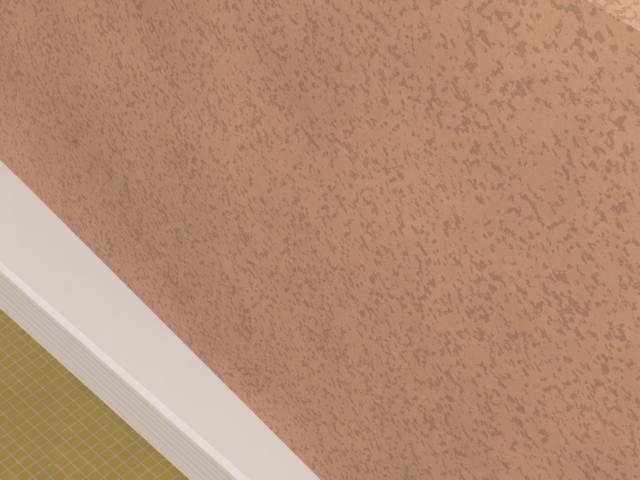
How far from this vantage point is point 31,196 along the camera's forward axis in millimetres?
532

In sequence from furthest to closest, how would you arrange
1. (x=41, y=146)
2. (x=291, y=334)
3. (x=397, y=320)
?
(x=41, y=146), (x=291, y=334), (x=397, y=320)

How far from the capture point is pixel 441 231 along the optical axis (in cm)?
30.9

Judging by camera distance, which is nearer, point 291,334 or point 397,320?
point 397,320

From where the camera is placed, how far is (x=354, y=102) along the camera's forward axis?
0.314m

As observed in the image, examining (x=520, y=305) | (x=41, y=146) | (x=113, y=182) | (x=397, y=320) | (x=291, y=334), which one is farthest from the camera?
(x=41, y=146)

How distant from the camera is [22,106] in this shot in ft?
1.631

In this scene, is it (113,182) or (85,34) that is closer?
(85,34)

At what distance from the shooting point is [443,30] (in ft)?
0.900

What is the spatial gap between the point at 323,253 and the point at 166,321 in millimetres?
133

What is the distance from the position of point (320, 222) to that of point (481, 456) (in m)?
0.072

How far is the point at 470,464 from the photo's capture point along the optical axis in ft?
1.146

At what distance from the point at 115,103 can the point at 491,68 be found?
0.612 ft

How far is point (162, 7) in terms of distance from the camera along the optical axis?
370mm

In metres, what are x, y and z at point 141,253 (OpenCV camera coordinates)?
(-0.061, 0.005, 0.469)

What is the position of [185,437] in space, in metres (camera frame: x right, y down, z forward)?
(-0.044, 0.065, 0.451)

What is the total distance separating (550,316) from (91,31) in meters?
0.190

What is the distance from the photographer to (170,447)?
0.466 metres

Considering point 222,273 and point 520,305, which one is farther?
point 222,273

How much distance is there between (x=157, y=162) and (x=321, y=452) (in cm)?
10.3

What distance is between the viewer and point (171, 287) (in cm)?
46.1

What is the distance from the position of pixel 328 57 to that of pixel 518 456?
0.105 metres

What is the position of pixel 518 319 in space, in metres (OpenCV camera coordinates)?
(0.044, 0.017, 0.301)
